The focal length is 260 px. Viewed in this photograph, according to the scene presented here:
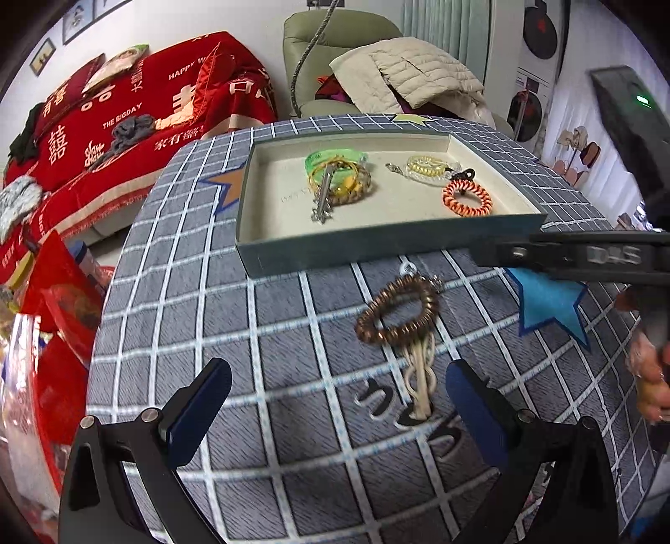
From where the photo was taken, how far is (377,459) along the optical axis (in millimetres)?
111

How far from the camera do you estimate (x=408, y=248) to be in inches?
7.60

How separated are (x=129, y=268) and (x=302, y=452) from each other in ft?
0.76

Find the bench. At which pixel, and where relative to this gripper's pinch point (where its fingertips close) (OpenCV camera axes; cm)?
[293,419], offset (-2.4, 3.7, -0.5)

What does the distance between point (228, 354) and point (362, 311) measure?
0.09 metres

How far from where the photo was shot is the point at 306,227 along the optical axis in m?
0.22

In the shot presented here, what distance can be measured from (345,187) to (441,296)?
0.454 feet

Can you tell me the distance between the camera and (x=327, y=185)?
0.23 metres

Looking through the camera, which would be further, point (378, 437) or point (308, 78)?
point (308, 78)

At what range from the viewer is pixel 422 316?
15.7 centimetres

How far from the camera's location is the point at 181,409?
68 mm

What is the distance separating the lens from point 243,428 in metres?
0.12

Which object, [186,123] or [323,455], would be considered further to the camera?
[186,123]

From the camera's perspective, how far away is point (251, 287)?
18.0cm

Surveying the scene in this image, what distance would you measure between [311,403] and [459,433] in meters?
0.09

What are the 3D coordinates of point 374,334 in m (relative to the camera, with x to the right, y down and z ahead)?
(0.021, 0.028, 0.147)

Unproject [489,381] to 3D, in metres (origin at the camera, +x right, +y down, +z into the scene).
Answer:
(0.094, 0.059, 0.133)

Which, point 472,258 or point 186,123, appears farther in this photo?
point 186,123
